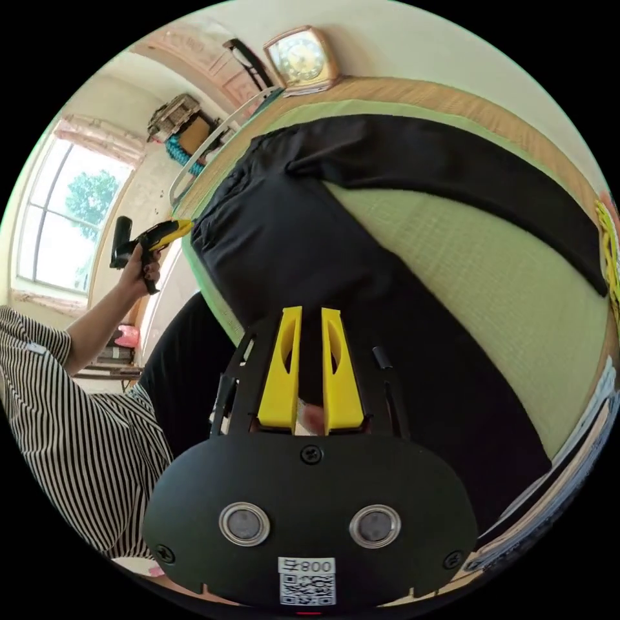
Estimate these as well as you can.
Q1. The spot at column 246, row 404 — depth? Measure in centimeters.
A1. 6.3 centimeters

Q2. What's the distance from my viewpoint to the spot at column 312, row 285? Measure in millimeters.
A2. 229 millimeters

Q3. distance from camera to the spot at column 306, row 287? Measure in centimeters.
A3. 23.3 centimeters

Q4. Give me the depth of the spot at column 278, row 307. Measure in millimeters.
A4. 248 millimeters

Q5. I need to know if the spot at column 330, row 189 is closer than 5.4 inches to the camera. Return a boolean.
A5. false

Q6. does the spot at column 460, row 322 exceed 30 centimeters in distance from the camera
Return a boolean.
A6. false

